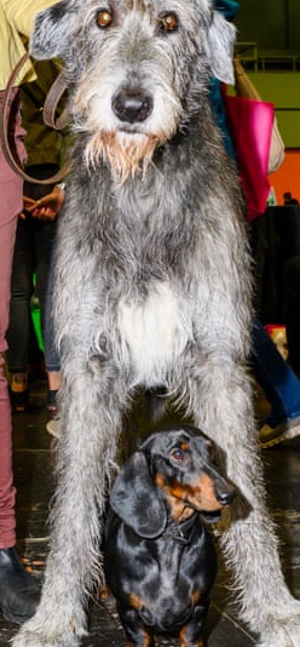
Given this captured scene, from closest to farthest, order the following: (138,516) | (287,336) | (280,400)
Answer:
(138,516)
(280,400)
(287,336)

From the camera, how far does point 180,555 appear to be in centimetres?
213

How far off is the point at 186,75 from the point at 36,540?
1664 millimetres

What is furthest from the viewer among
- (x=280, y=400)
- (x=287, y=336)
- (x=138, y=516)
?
(x=287, y=336)

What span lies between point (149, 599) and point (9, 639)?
0.48 meters

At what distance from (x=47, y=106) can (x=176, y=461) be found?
90 cm

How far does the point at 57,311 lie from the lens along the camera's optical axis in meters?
2.38

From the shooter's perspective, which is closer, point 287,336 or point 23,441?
point 23,441

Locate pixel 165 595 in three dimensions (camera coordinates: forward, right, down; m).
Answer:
(2.09, 0.03, 0.58)

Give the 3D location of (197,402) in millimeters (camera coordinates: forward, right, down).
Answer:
(2356, 115, 191)

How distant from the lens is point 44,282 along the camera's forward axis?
5513 millimetres

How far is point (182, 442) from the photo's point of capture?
2.07 m

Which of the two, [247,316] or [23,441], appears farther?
[23,441]

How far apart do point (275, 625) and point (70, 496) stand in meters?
0.56

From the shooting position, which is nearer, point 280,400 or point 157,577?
point 157,577

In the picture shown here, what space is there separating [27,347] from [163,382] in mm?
3439

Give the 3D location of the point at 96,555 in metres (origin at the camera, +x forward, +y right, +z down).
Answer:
(2.39, -0.13, 0.56)

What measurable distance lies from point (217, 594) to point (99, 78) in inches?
55.8

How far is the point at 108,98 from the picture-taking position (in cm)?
193

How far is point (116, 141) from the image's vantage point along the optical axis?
1993 mm

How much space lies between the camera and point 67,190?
7.84 ft

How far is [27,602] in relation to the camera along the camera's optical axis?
2.51 metres

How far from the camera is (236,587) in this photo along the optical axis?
2498 millimetres
